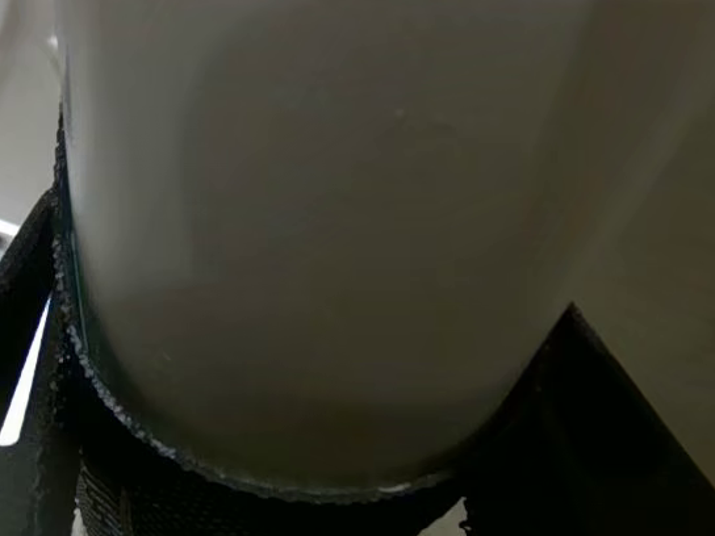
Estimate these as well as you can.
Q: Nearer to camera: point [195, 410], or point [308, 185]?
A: point [308, 185]
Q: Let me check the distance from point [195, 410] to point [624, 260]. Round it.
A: 82 cm
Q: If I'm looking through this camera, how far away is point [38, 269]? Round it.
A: 10 cm
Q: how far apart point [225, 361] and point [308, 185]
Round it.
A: 2 cm
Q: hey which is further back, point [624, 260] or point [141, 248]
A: point [624, 260]
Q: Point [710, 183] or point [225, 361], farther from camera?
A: point [710, 183]
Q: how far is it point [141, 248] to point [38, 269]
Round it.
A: 4 cm
